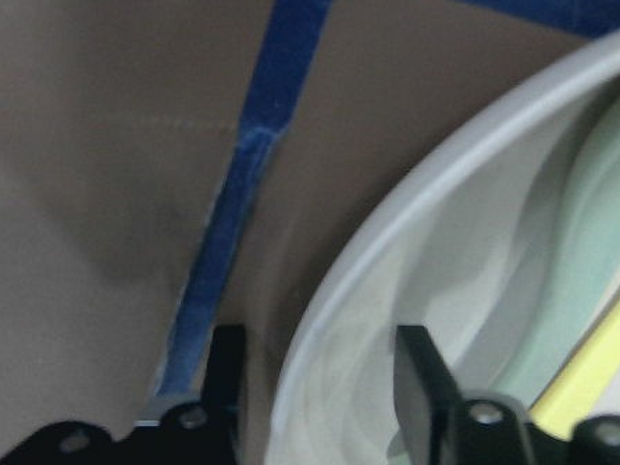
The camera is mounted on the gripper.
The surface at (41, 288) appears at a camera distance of 13.2 cm.
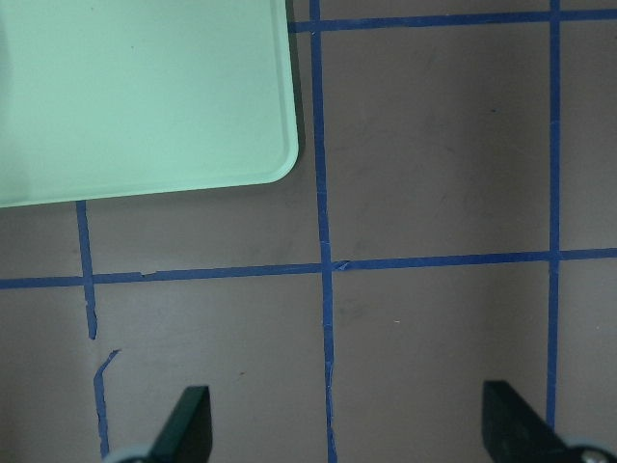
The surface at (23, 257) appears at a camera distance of 44.9 cm.
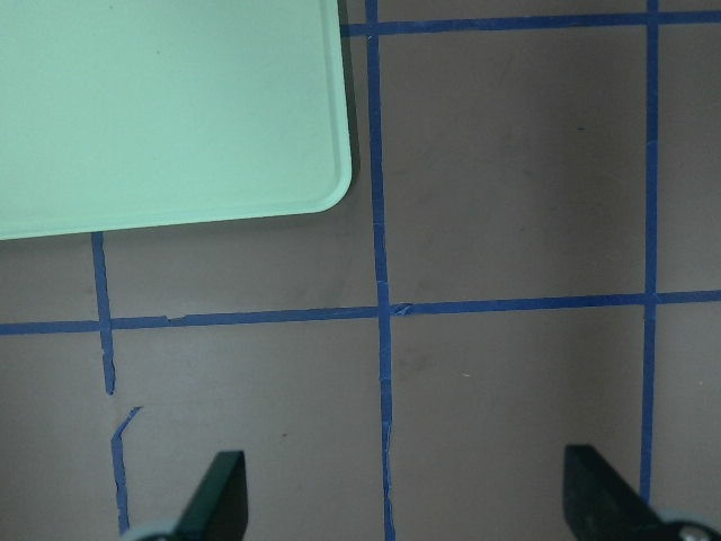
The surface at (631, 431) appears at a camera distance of 47.6 cm.
